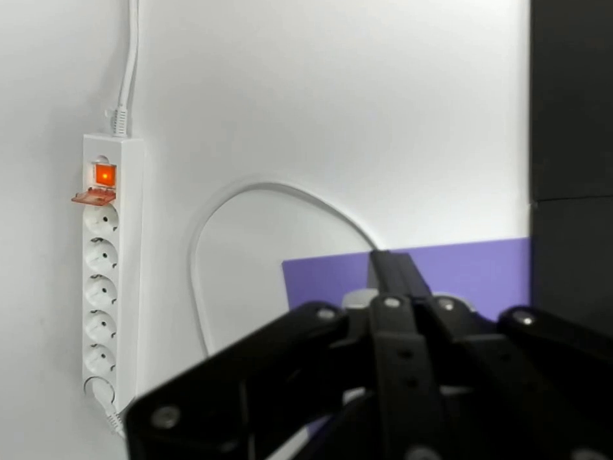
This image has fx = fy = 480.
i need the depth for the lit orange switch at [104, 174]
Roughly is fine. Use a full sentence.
The depth of the lit orange switch at [104, 174] is 49 cm.

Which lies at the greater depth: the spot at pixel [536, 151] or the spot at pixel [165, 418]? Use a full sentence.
Measured from the camera, the farther of the spot at pixel [536, 151] and the spot at pixel [165, 418] is the spot at pixel [536, 151].

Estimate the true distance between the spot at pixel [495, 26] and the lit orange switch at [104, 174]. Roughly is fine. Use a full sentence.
The direct distance between the spot at pixel [495, 26] and the lit orange switch at [104, 174] works out to 40 cm.

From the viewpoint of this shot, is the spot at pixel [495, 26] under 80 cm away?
yes

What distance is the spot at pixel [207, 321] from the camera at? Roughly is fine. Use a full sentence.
The distance from the camera to the spot at pixel [207, 321] is 55 cm.

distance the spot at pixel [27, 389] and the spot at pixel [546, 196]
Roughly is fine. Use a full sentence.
Measured point to point, the spot at pixel [27, 389] and the spot at pixel [546, 196] are 67 cm apart.

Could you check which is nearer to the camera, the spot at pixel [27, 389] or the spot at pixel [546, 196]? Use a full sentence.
Of the spot at pixel [27, 389] and the spot at pixel [546, 196], the shallower in depth is the spot at pixel [546, 196].

